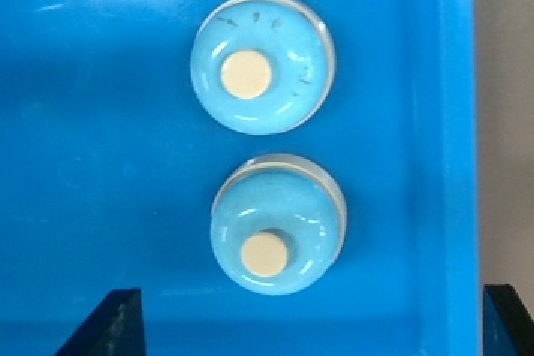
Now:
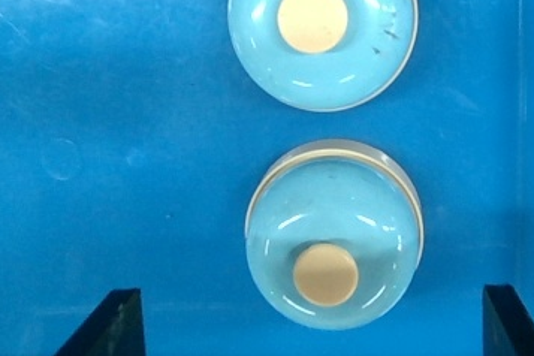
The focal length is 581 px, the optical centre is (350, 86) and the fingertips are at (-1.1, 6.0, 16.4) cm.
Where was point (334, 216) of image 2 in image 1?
[270, 212]
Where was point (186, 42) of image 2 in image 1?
[164, 83]
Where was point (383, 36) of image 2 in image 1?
[299, 84]
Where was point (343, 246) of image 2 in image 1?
[276, 233]
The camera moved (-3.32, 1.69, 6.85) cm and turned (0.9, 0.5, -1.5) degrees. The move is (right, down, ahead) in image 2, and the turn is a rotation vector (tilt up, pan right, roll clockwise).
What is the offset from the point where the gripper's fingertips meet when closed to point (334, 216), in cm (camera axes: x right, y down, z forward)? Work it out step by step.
Same point in image 1: (270, 212)
Lens distortion: small
With the camera's turn undone = (270, 212) rotated by (-0.9, -0.5, 1.5) degrees = (261, 220)
Parallax in x = 261 - 334 = -73 px
Pixels from centre = 261 - 350 = -89 px
Depth = (focal length * move right - pixels from centre * move ahead) / parallax = (581 * (-3.32) - (-89) * 6.85) / (-73) = (-1928.92 - (-609.65)) / (-73) = -1319.27 / (-73) = 18.1 cm
Right of the camera = (x - centre x) * depth / focal length = (334 - 350) * 18.1 / 581 = -0.5 cm
Down from the camera = (y - centre y) * depth / focal length = (216 - 86) * 18.1 / 581 = 4.0 cm
Offset = (right, down, depth) - fingertips = (-0.5, 4.0, 18.1) - (-1.1, 6.0, 16.4) = (0.6, -2.0, 1.7) cm
Would the fingertips close on that exact spot? no
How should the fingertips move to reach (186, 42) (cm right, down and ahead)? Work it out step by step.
Same point in image 1: (164, 83)
Lens distortion: small
With the camera's turn undone = (164, 83) rotated by (-0.9, -0.5, 1.5) degrees = (158, 87)
Parallax in y = 87 - 42 = 45 px
Pixels from centre = 87 - 86 = 1 px
Depth = (focal length * move down - pixels from centre * move ahead) / parallax = (581 * 1.69 - 1 * 6.85) / 45 = (981.89 - 6.85) / 45 = 975.04 / 45 = 21.7 cm
Right of the camera = (x - centre x) * depth / focal length = (186 - 350) * 21.7 / 581 = -6.1 cm
Down from the camera = (y - centre y) * depth / focal length = (42 - 86) * 21.7 / 581 = -1.6 cm
Offset = (right, down, depth) - fingertips = (-6.1, -1.6, 21.7) - (-1.1, 6.0, 16.4) = (-5.0, -7.6, 5.3) cm
Would the fingertips close on that exact spot? no
